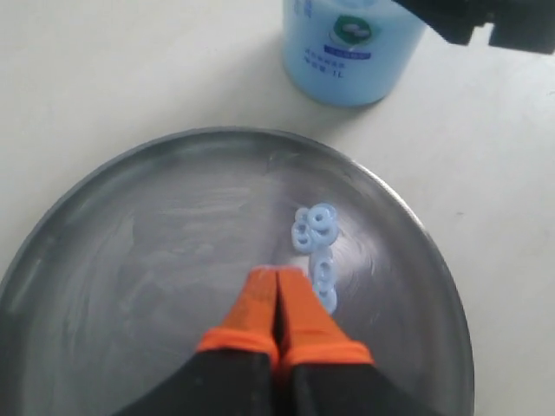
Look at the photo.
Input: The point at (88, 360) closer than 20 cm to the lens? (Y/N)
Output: N
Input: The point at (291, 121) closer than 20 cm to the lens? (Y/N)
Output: N
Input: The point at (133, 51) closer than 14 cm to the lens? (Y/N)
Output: N
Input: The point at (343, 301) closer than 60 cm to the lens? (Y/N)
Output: Y
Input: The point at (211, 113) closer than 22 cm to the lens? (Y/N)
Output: N
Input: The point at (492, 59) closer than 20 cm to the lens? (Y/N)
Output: N
